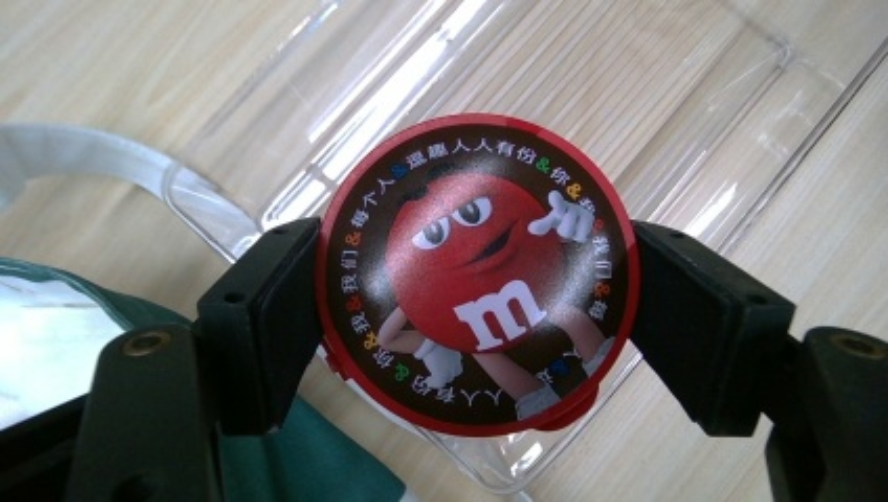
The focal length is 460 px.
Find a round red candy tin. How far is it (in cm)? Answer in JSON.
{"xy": [476, 281], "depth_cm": 8.8}
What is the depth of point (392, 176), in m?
0.092
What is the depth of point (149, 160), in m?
0.217
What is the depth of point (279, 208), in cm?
22.8
